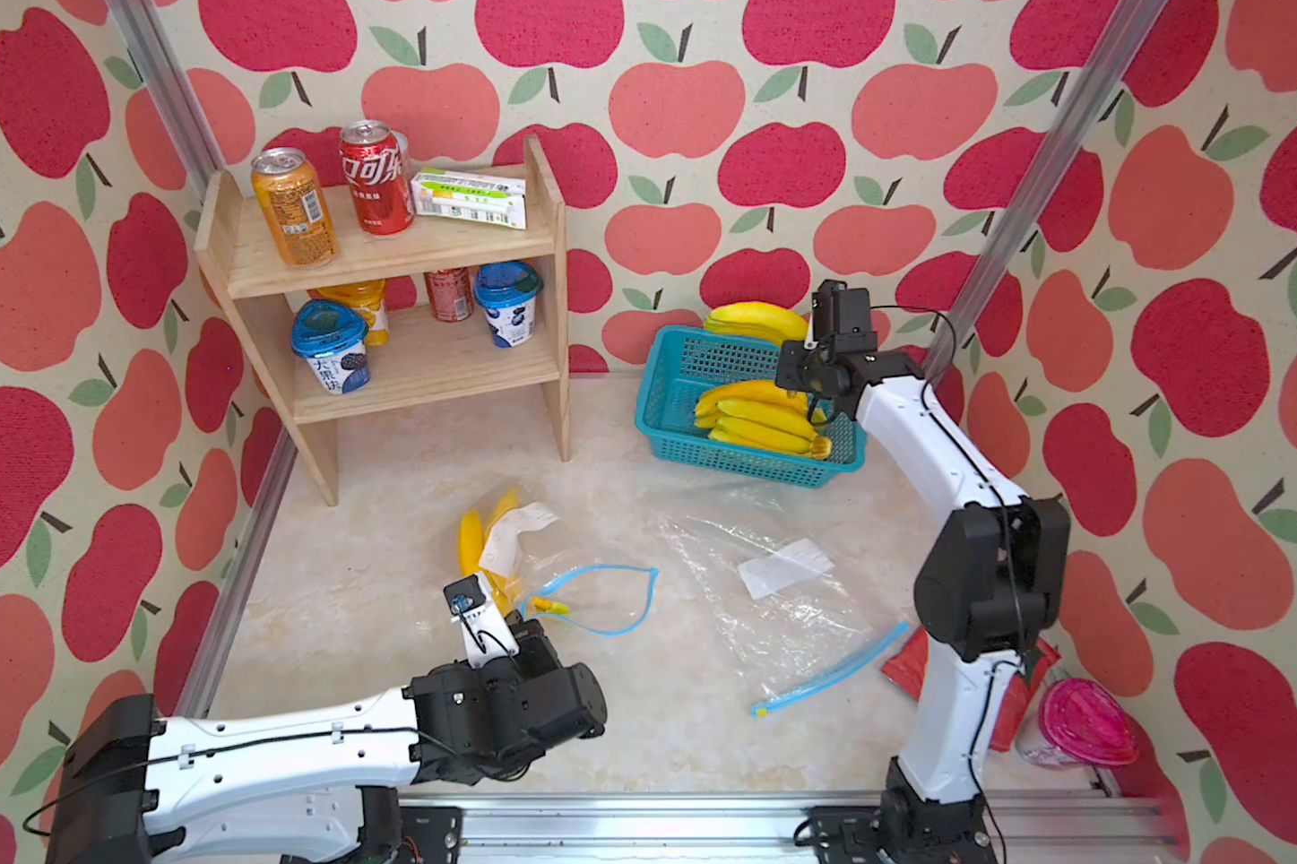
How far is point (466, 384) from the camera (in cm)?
93.5
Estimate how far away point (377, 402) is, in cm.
91.9
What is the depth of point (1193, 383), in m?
0.718
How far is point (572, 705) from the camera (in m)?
0.548
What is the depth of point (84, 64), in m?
0.734
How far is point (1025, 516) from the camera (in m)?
0.539
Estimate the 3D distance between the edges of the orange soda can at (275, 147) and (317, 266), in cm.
12.4
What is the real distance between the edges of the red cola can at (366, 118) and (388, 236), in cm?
12.7
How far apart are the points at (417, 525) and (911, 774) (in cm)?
72.5
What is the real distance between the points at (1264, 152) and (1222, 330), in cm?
17.4
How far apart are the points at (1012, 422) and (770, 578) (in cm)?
47.1
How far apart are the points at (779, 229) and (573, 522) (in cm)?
57.5
